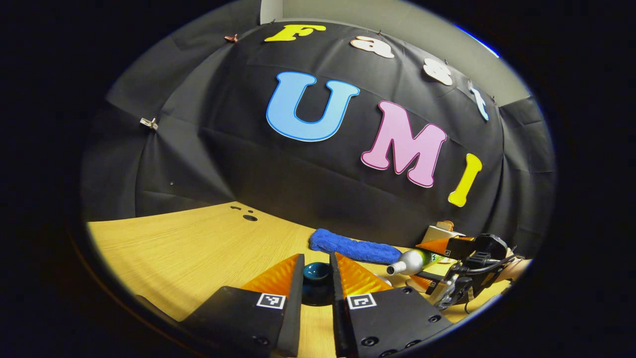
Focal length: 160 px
depth of the dark teal glazed teacup lid seen at (316, 273) - 0.117 meters
camera proximity the spot at (349, 271) vs the spot at (437, 101) - the spot at (349, 271)
the spot at (244, 216) distance from viewpoint - 0.513 meters
